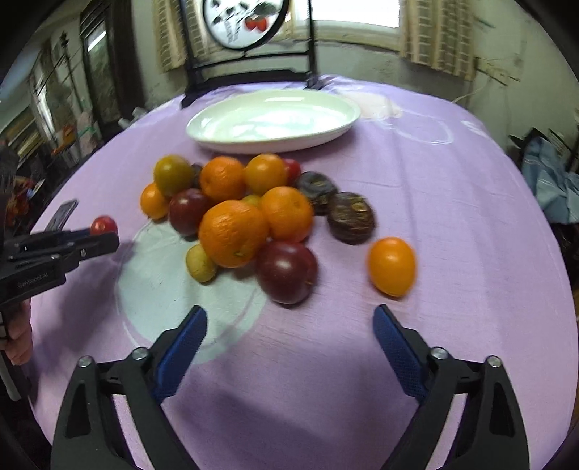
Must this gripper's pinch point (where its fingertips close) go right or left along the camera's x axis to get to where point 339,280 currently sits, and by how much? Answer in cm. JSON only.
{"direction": "right", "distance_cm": 3.3}

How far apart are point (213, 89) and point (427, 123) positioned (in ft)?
1.96

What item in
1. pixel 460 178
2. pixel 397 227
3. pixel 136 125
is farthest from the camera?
pixel 136 125

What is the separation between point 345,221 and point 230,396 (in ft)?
0.47

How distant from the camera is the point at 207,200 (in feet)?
0.58

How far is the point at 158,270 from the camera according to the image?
16.6 cm

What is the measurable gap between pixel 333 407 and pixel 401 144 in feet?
1.02

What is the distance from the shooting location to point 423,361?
2.52 inches

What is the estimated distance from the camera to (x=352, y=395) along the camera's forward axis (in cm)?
10.5

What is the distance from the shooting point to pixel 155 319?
0.457 ft

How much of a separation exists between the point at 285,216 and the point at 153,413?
136 mm

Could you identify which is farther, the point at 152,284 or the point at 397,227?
the point at 397,227

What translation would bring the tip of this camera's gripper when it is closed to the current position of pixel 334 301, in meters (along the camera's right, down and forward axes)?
(0.028, 0.000, 0.015)

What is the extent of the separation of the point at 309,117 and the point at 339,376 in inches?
13.75

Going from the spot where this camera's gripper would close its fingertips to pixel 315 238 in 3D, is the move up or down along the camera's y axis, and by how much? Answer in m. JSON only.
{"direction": "up", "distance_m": 0.043}

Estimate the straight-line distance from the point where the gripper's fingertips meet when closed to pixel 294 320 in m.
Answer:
0.01

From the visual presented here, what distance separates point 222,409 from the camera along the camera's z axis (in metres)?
0.10

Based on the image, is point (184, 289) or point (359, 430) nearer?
point (359, 430)

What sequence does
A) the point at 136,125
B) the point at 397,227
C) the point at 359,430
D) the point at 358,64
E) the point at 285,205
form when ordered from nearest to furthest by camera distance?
the point at 359,430 → the point at 285,205 → the point at 397,227 → the point at 136,125 → the point at 358,64

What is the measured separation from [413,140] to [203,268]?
32.1 centimetres

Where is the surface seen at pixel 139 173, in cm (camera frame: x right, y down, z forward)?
(-23.0, -11.2, 27.0)

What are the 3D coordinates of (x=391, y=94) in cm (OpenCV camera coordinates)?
(23.6, -35.7, 39.5)

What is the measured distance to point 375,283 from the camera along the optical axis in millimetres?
140

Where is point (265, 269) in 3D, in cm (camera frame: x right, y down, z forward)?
(-1.5, 1.3, 12.8)

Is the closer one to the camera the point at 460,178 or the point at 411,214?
the point at 411,214

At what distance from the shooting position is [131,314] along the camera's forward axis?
0.14 metres

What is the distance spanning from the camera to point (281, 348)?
12.7cm
